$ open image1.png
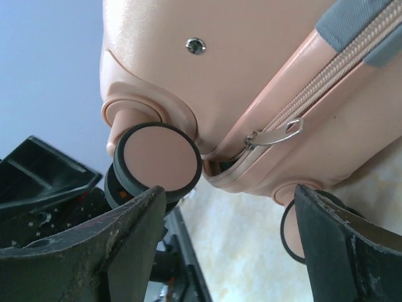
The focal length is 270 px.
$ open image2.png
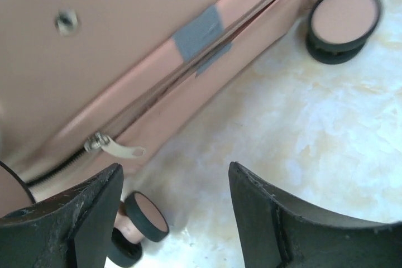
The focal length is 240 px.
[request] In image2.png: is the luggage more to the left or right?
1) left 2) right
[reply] 1)
